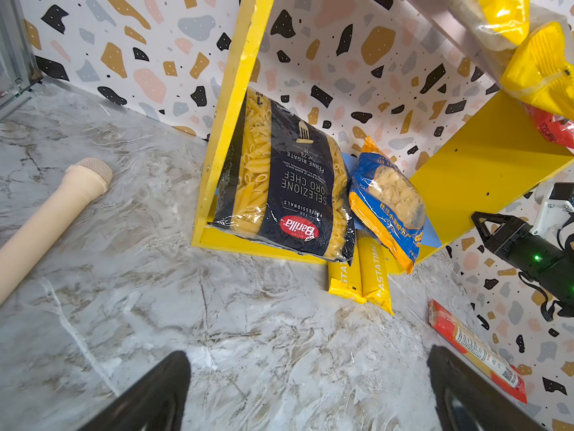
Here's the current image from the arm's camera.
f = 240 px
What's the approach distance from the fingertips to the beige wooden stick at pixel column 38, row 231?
204 millimetres in the pointing direction.

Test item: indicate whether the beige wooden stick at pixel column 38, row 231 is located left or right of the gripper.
Left.

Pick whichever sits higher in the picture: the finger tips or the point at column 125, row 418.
The finger tips are higher in the picture.

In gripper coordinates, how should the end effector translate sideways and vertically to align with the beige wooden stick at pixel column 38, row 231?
It's 328 millimetres to the left and 47 millimetres down in the gripper's frame.

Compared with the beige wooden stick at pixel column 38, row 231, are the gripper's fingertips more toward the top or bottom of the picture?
The gripper's fingertips are nearer the bottom of the picture than the beige wooden stick at pixel column 38, row 231.

